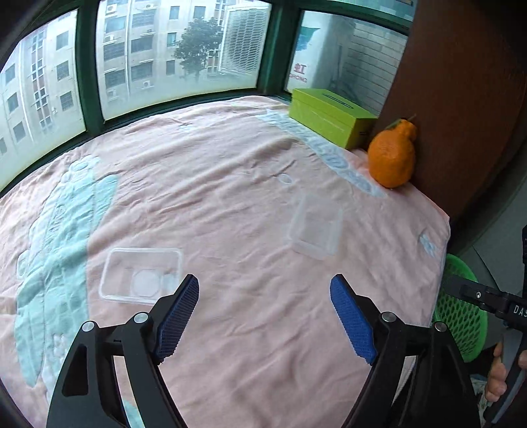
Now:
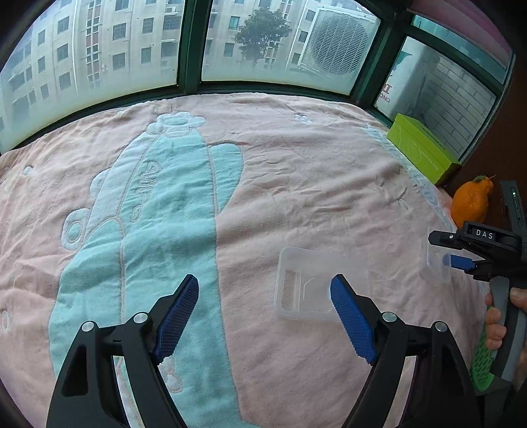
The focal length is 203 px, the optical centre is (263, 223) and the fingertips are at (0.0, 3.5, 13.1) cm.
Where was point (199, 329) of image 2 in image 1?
[75, 315]
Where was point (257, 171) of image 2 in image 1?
[123, 192]
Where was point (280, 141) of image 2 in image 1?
[149, 159]
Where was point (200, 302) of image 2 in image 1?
[77, 297]
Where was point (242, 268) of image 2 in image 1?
[98, 270]
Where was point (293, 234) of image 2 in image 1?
[136, 238]
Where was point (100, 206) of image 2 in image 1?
[34, 246]
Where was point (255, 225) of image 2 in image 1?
[109, 237]
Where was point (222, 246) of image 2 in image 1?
[91, 256]
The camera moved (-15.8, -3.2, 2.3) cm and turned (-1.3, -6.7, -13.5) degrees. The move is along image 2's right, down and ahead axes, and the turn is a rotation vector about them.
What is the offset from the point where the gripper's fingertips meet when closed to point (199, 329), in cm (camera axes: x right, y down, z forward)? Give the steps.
Same point in image 1: (75, 315)
Lens distortion: too large to triangulate
Depth by eye ≈ 13.5 cm
Right of the camera ≈ -4.8 cm
Down from the camera ≈ 8.1 cm
Offset = (right, down, depth) - fingertips = (-4.8, 8.1, 13.5) - (0.0, 3.5, 13.1) = (-4.8, 4.6, 0.4) cm
Would the fingertips close on that exact spot? no
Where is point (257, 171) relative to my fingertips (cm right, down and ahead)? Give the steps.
Same point in image 1: (123, 192)
Lens distortion: too large to triangulate
Depth by eye ≈ 25.1 cm
Right of the camera ≈ -0.8 cm
Down from the camera ≈ -6.6 cm
Offset = (right, down, depth) - fingertips = (-0.8, -6.6, 25.1) - (0.0, 3.5, 13.1) = (-0.8, -10.1, 12.0) cm
Would the fingertips close on that exact spot? no
